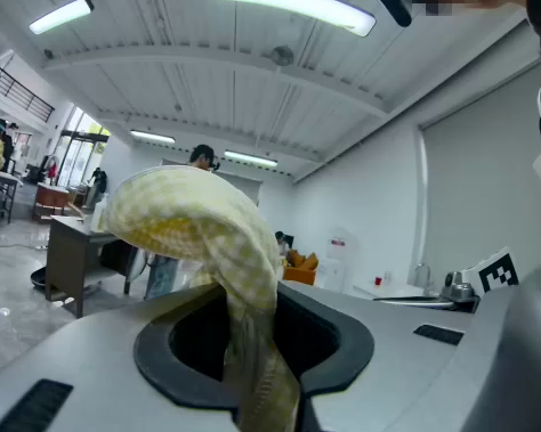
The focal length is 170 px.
camera-to-pixel (276,75) distance - 1.49 meters.
lens-to-pixel (138,92) distance - 2.09 meters.
farther of pixel (253,82) and pixel (307,111) - Pixel (307,111).
range to pixel (97,157) - 3.64 meters.
pixel (390,83) distance from lens - 1.45 meters.
pixel (324,120) range from camera - 2.44 meters.
